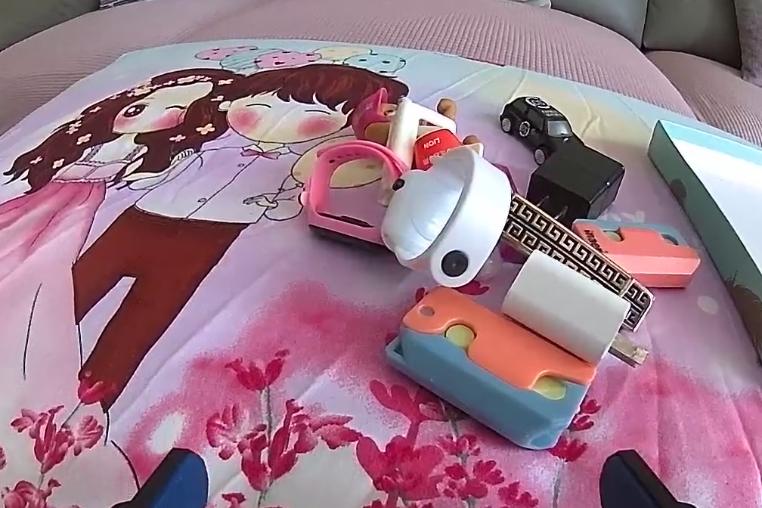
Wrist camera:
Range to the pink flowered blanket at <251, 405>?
15.5 cm.

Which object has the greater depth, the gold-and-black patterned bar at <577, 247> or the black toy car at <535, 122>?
The black toy car.

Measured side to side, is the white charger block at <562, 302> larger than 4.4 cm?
No.

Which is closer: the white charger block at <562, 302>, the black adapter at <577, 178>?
The white charger block.

